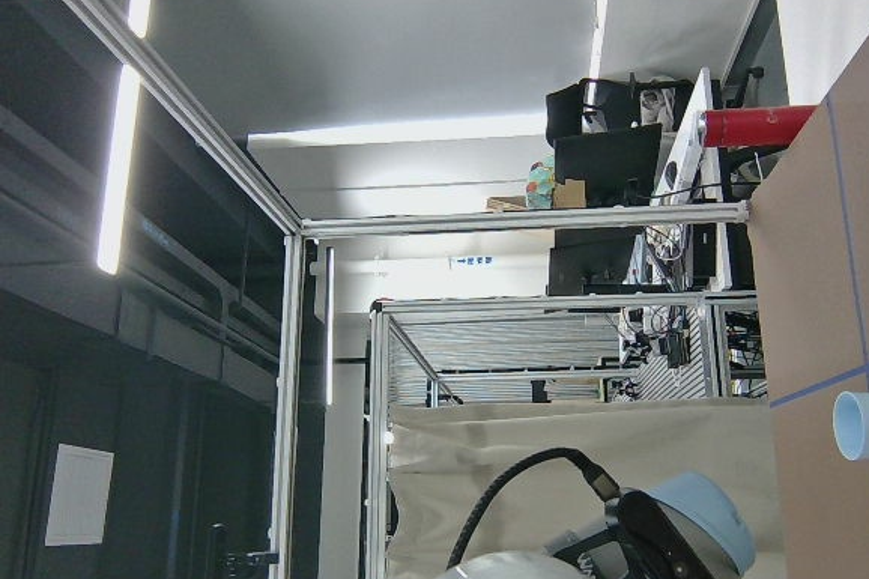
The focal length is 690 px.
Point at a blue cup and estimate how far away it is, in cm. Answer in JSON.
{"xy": [860, 412], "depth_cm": 73.7}
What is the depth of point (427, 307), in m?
2.095
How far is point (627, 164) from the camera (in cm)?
217.6
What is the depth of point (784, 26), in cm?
140.3
